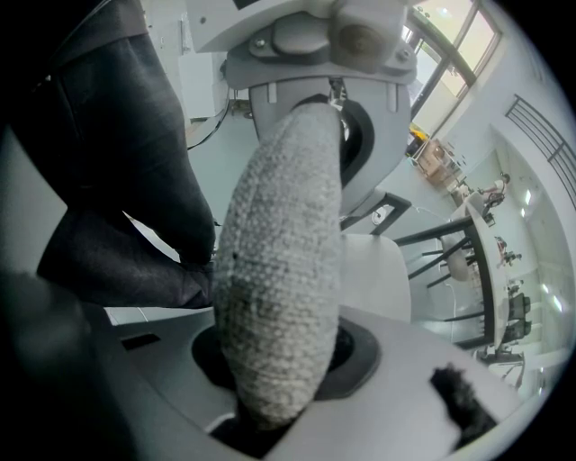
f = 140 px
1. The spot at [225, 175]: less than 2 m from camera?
Yes
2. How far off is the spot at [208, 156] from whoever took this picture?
I'd say 1.20 m.
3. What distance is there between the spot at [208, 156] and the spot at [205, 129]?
Around 0.71 m.
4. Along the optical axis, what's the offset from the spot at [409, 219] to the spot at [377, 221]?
That's about -0.18 m.
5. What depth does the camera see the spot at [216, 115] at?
It's 1.57 m away.
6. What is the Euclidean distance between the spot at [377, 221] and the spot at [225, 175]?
Estimated: 1.49 m.
